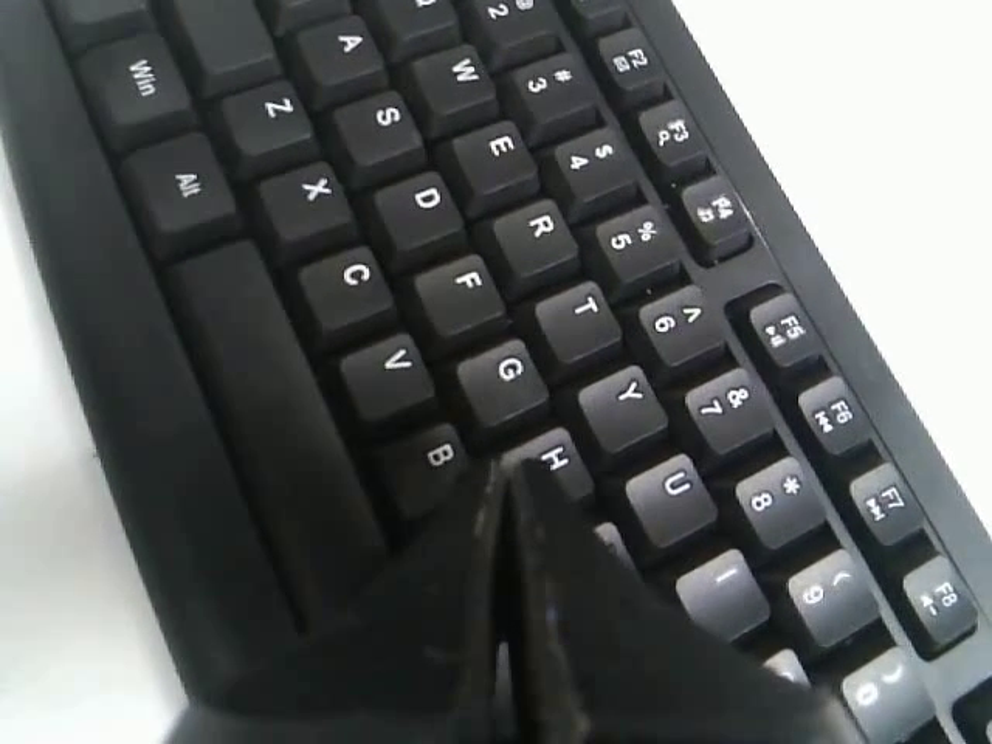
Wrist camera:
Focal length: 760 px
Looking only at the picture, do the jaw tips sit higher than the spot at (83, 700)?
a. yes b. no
a
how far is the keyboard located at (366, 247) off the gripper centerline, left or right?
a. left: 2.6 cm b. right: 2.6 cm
a
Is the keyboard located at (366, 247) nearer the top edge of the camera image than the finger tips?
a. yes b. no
a
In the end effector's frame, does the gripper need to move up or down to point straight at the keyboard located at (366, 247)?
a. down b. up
b
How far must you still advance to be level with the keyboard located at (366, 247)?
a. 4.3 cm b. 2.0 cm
a
